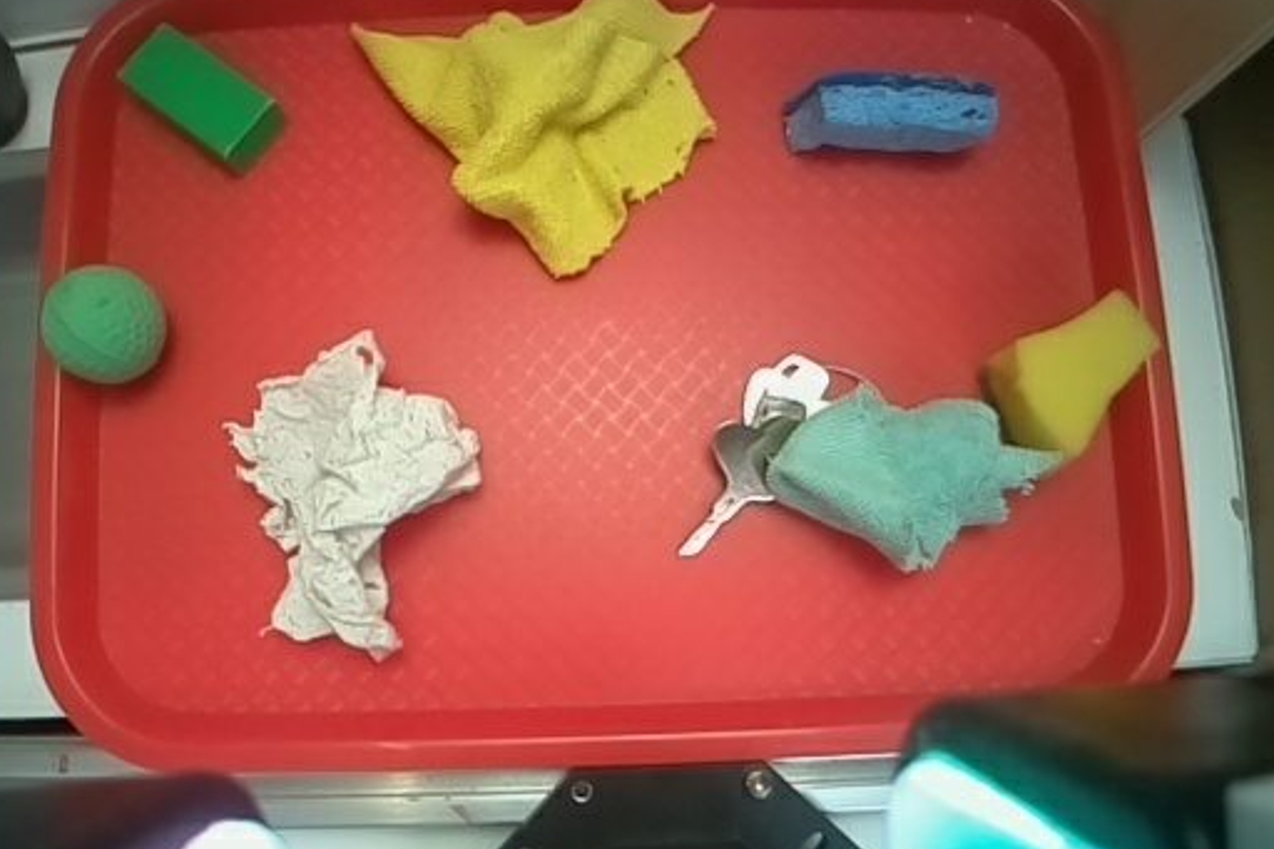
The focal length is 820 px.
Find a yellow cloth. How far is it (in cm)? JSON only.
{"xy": [556, 105], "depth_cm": 27.6}
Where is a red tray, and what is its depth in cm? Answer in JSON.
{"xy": [595, 685], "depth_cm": 29.3}
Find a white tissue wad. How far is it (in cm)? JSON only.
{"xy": [344, 484], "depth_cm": 26.9}
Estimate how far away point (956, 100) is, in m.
0.280
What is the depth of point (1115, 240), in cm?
29.8
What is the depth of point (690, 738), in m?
0.278
